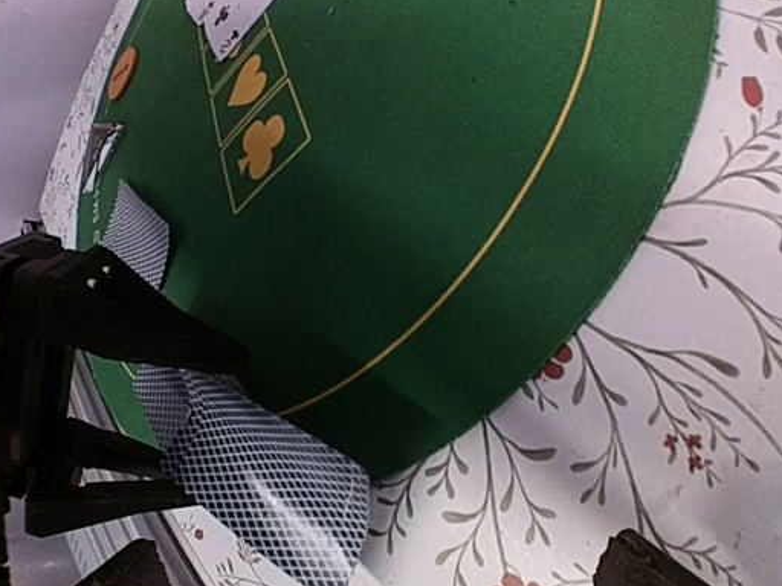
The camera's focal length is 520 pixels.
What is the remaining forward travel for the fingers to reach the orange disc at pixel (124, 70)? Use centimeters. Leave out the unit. 36.3
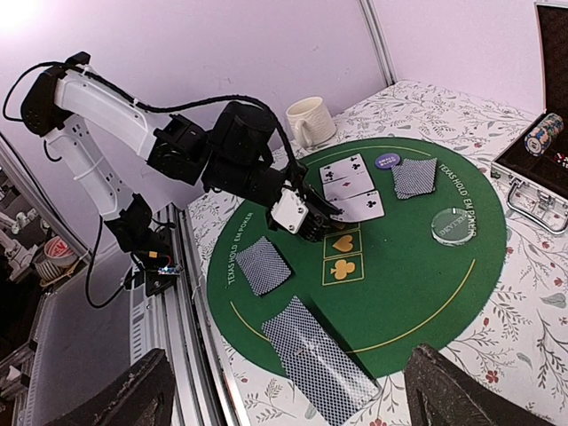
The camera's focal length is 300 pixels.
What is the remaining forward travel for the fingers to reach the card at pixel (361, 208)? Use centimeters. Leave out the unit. 36.1
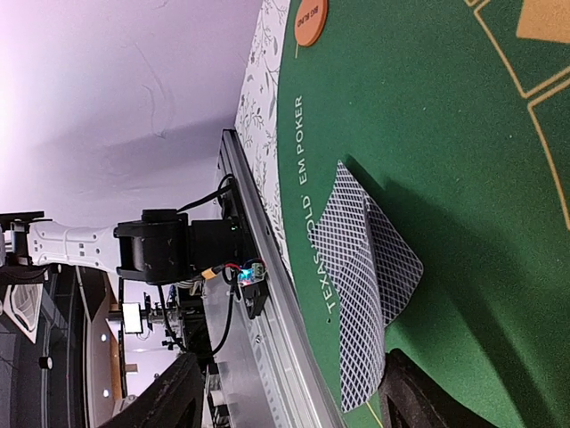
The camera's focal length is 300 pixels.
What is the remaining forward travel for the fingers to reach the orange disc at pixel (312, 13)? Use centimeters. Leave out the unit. 18.0
